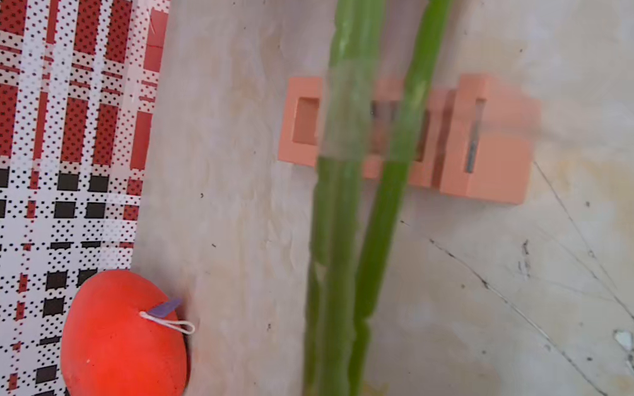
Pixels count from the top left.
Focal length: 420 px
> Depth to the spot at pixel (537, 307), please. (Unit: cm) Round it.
approximately 19 cm
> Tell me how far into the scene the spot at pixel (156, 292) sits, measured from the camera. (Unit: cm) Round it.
approximately 38 cm
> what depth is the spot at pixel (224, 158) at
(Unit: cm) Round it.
approximately 37 cm
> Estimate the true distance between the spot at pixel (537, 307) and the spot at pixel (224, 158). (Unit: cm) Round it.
approximately 27 cm
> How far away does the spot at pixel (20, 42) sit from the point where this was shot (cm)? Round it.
approximately 41 cm
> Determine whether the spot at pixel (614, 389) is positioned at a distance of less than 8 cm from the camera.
nope
